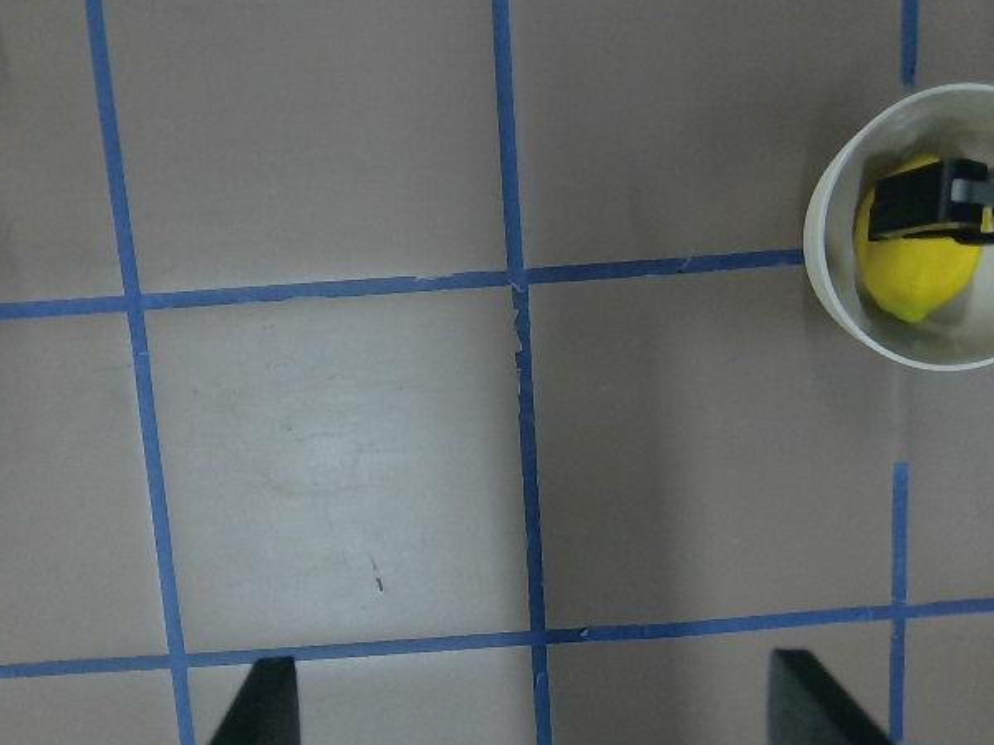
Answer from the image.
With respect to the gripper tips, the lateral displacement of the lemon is twenty-three centimetres to the right.
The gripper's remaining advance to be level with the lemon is twenty-eight centimetres.
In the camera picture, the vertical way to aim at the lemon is up.
